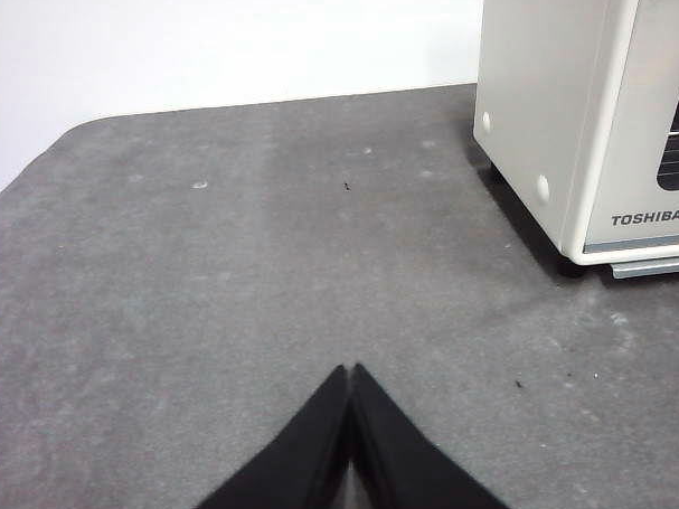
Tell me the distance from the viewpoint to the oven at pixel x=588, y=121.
10.4 inches
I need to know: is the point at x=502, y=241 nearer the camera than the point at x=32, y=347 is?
no
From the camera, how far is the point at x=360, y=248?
15.3 inches
